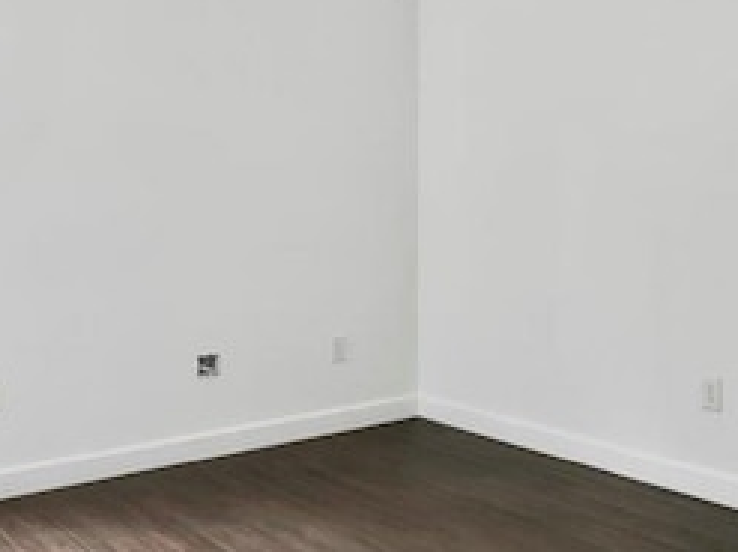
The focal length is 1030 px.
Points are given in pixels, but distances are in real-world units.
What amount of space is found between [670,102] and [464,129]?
114cm

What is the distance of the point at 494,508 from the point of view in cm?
382

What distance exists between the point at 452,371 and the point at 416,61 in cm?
152

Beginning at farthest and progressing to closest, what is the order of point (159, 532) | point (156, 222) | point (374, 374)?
point (374, 374), point (156, 222), point (159, 532)

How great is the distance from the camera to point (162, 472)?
423cm

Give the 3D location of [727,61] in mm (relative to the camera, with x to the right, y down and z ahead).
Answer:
(1302, -786, 3705)

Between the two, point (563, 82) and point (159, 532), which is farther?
point (563, 82)

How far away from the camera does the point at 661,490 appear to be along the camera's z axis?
13.1 feet

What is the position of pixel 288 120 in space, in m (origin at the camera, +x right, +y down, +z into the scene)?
(-0.36, -0.70, 4.58)

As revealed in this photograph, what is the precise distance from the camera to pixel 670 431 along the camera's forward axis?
4009 mm

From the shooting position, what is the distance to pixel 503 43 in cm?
456

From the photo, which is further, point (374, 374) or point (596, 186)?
point (374, 374)

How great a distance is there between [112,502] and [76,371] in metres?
0.52

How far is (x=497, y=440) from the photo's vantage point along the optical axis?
186 inches

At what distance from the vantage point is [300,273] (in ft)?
15.4

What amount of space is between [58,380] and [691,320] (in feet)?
7.89

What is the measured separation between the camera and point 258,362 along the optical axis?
15.0 feet

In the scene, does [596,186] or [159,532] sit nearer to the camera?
[159,532]

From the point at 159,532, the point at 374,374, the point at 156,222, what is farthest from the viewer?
the point at 374,374

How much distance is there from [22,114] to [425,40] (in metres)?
2.03

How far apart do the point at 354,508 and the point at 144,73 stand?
1.89 metres

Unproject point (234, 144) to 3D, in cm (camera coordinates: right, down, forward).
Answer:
(-58, -57, 441)

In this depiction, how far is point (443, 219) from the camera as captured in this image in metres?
4.95
